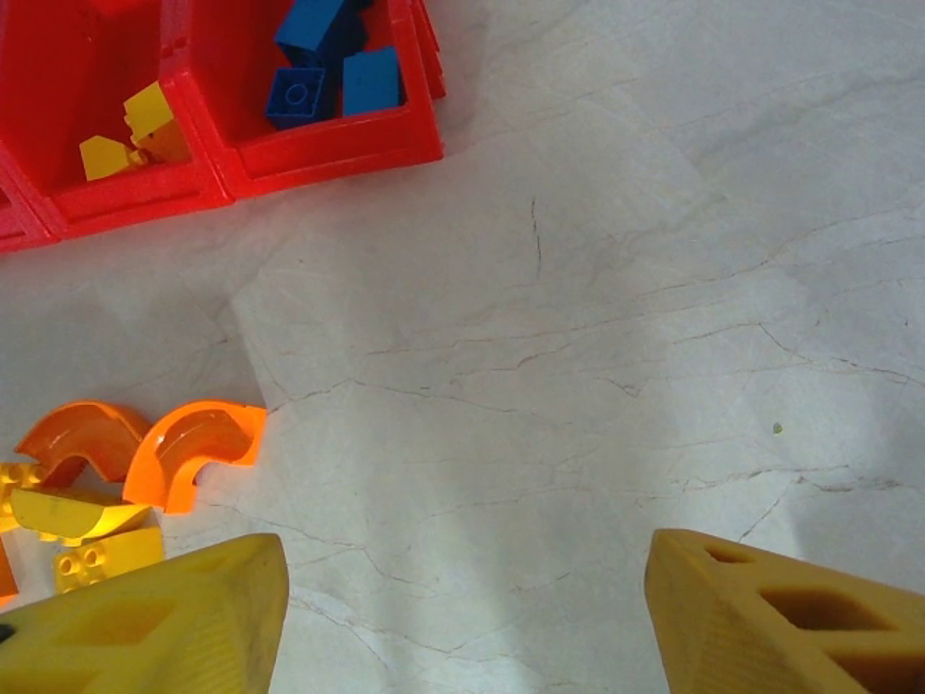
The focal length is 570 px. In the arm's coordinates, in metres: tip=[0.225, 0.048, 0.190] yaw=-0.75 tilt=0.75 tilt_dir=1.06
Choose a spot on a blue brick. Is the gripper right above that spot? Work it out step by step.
Blue brick: at (370, 73)
Spot straight below the gripper: (548, 523)
Error right in the image ≈ -0.078 m
Error up in the image ≈ 0.231 m
Image right, in the arm's axes = (cos(yaw), sin(yaw)) = (cos(-0.75), sin(-0.75)) = (0.732, -0.682)
Image up, in the arm's axes = (-sin(yaw), cos(yaw)) = (0.682, 0.732)
Move = error right · image right + error up · image up = -0.078 · (0.732, -0.682) + 0.231 · (0.682, 0.732) = (0.100, 0.222) m
Goal = tip + move = (0.225, 0.048) + (0.100, 0.222) = (0.325, 0.270) m
Length of the move = √(0.100² + 0.222²) = 0.243 m
Lined up (within 0.02 m)? 0.243 ≥ 0.02, so no
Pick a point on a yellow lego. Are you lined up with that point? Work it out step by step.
Yellow lego: at (72, 516)
Spot straight below the gripper: (548, 523)
Error right in the image ≈ -0.241 m
Error up in the image ≈ 0.004 m
Image right, in the arm's axes = (cos(yaw), sin(yaw)) = (cos(-0.75), sin(-0.75)) = (0.732, -0.682)
Image up, in the arm's axes = (-sin(yaw), cos(yaw)) = (0.682, 0.732)
Move = error right · image right + error up · image up = -0.241 · (0.732, -0.682) + 0.004 · (0.682, 0.732) = (-0.174, 0.167) m
Goal = tip + move = (0.225, 0.048) + (-0.174, 0.167) = (0.051, 0.215) m
Length of the move = √((-0.174)² + 0.167²) = 0.241 m
Lined up (within 0.02 m)? 0.241 ≥ 0.02, so no
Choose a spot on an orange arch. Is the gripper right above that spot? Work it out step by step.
Orange arch: at (204, 433)
Spot straight below the gripper: (548, 523)
Error right in the image ≈ -0.181 m
Error up in the image ≈ 0.047 m
Image right, in the arm's axes = (cos(yaw), sin(yaw)) = (cos(-0.75), sin(-0.75)) = (0.732, -0.682)
Image up, in the arm's axes = (-sin(yaw), cos(yaw)) = (0.682, 0.732)
Move = error right · image right + error up · image up = -0.181 · (0.732, -0.682) + 0.047 · (0.682, 0.732) = (-0.100, 0.158) m
Goal = tip + move = (0.225, 0.048) + (-0.100, 0.158) = (0.125, 0.206) m
Length of the move = √((-0.100)² + 0.158²) = 0.187 m
Lined up (within 0.02 m)? 0.187 ≥ 0.02, so no
